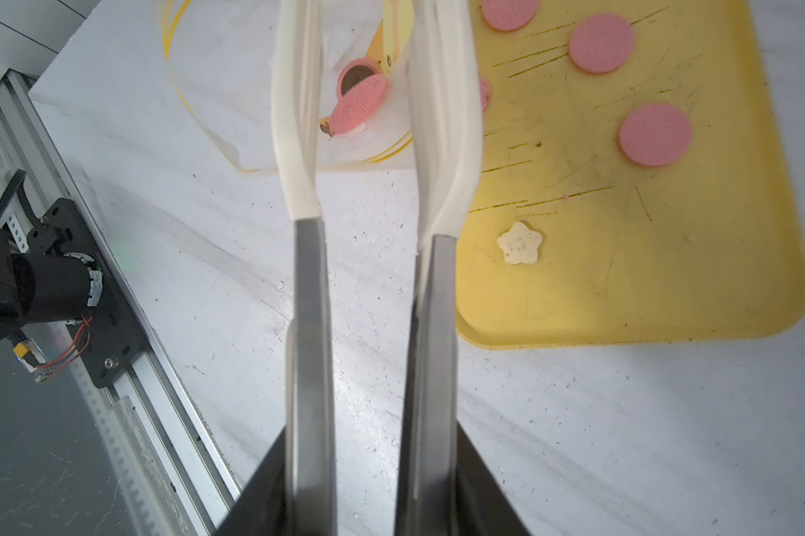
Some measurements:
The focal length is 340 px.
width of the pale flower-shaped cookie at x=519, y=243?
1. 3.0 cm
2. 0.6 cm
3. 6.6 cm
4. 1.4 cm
1.

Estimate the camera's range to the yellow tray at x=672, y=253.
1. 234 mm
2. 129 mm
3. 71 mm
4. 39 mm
1.

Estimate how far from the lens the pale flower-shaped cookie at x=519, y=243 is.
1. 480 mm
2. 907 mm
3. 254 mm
3.

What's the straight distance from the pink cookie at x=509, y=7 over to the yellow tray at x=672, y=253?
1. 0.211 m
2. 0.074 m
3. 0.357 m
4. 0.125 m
1.

